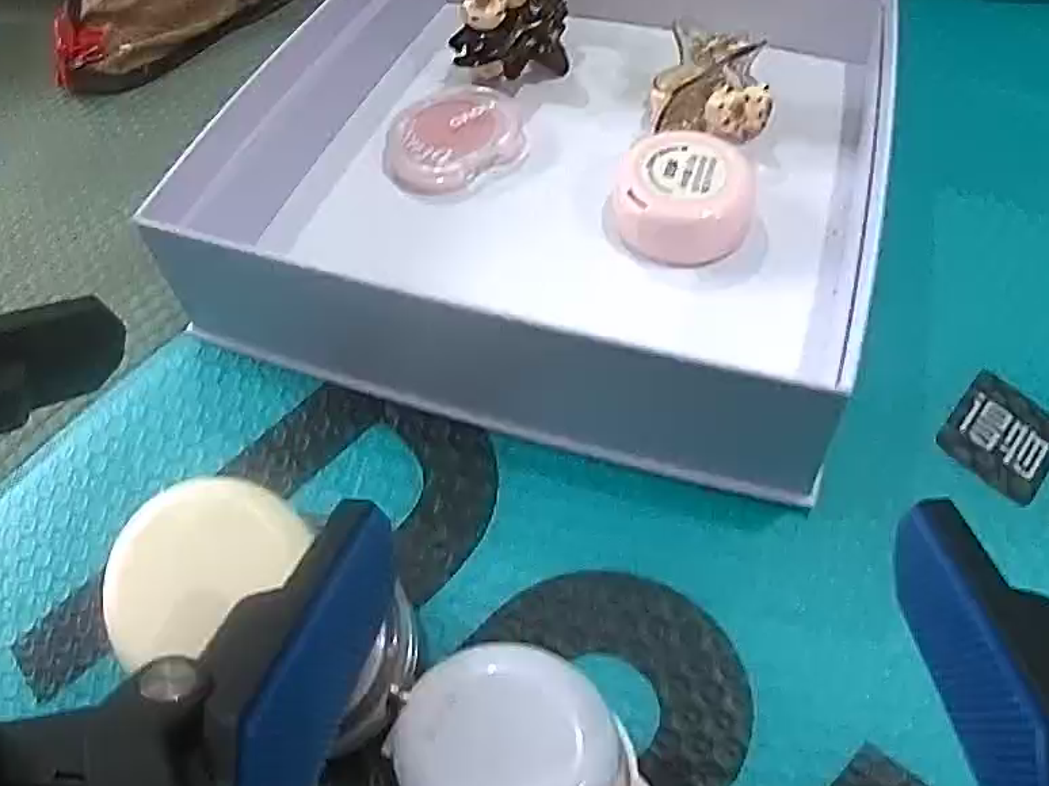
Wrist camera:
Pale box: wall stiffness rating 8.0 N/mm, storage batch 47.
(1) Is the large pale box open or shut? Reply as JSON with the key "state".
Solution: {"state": "open"}
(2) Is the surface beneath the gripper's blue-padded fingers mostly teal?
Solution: Yes, it is
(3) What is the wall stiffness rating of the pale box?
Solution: 8.0 N/mm
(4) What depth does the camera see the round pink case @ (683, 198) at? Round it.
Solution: 11 inches
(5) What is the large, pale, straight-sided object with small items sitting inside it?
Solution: An open box
